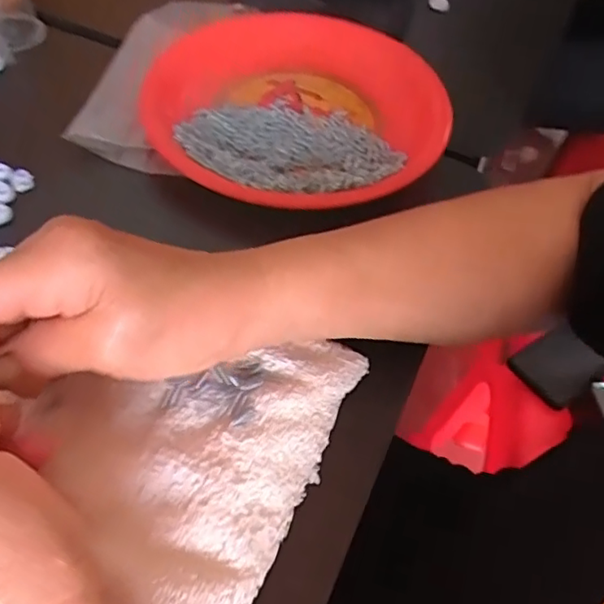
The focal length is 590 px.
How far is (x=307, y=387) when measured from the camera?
0.951ft

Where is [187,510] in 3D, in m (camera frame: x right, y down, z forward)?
(-0.048, 0.088, 0.250)

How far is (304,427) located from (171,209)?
0.21 metres

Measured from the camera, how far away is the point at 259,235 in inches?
15.88

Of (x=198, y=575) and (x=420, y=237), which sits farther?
(x=420, y=237)

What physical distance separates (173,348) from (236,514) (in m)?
0.08

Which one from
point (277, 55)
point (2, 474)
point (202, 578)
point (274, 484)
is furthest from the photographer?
point (277, 55)

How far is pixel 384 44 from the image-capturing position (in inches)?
18.95

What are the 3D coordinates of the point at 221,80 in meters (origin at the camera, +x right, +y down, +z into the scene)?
(-0.065, -0.179, 0.477)

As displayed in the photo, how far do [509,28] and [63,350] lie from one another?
786 millimetres

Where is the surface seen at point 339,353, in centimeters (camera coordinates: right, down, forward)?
(2.0, 2.7, 31.3)

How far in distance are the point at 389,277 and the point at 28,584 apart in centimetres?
20.1

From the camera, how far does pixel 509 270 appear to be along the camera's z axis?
1.059ft

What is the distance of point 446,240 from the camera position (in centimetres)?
32.6

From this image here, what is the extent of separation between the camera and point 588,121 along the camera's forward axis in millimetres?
1061

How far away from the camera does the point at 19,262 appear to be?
21.7 centimetres

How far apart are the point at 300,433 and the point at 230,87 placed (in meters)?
0.31

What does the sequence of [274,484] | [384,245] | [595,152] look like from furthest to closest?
[595,152], [384,245], [274,484]

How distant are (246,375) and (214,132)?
0.701 feet

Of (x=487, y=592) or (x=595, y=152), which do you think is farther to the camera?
(x=595, y=152)

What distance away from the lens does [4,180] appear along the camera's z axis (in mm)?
399

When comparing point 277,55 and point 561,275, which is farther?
point 277,55

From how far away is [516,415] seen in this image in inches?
28.16
